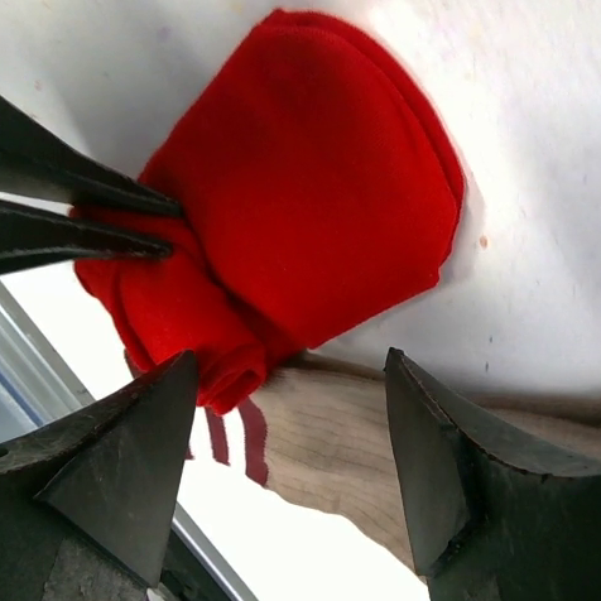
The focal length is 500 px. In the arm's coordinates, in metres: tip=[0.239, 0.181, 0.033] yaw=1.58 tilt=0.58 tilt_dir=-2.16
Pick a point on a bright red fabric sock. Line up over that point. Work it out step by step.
Bright red fabric sock: at (312, 169)
Spot straight below the gripper: (306, 343)
Error right in the image ≈ 0.001 m
Error up in the image ≈ 0.055 m
Image right, in the arm's axes = (cos(yaw), sin(yaw)) = (cos(1.58), sin(1.58)) = (-0.009, 1.000)
Image up, in the arm's axes = (-sin(yaw), cos(yaw)) = (-1.000, -0.009)
Move = error right × image right + error up × image up = 0.001 × (-0.009, 1.000) + 0.055 × (-1.000, -0.009) = (-0.055, 0.001) m
New position = tip + move = (0.239, 0.181) + (-0.055, 0.001) = (0.184, 0.182) m
Distance to move = √((-0.055)² + 0.001²) = 0.055 m
Already lined up (within 0.02 m)? 0.055 ≥ 0.02, so no
